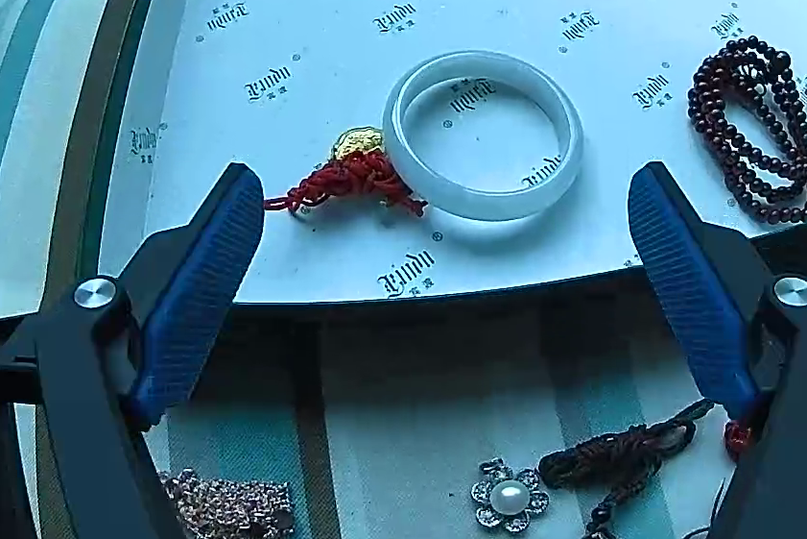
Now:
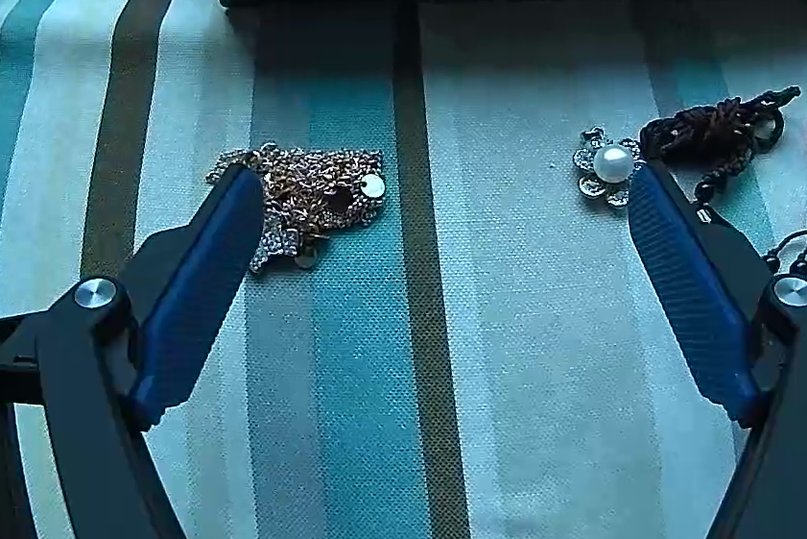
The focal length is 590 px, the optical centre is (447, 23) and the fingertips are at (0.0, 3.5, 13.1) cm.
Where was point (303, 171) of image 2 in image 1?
[219, 506]
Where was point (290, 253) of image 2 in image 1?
out of view
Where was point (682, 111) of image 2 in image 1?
[582, 443]
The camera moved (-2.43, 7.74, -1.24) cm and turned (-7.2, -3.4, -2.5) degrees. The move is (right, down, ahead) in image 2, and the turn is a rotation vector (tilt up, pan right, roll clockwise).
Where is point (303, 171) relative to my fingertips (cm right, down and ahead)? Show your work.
Match in image 1: (219, 506)
Lens distortion: too large to triangulate
Depth ≈ 14.6 cm
Right of the camera ≈ -3.7 cm
Down from the camera ≈ 3.8 cm
Offset = (right, down, depth) − fingertips = (-3.7, 3.8, 14.6) − (0.0, 3.5, 13.1) = (-3.7, 0.3, 1.5) cm
If I closed now, would that point be between the fingertips? maybe
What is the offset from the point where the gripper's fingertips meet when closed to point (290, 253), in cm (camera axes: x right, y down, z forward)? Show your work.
Match in image 1: out of view, so can't triangulate
Depth ≈ 13.3 cm
Right of the camera ≈ -3.9 cm
Down from the camera ≈ 5.6 cm
Offset = (right, down, depth) − fingertips = (-3.9, 5.6, 13.3) − (0.0, 3.5, 13.1) = (-3.9, 2.1, 0.2) cm
If I closed now, would that point be between the fingertips? no
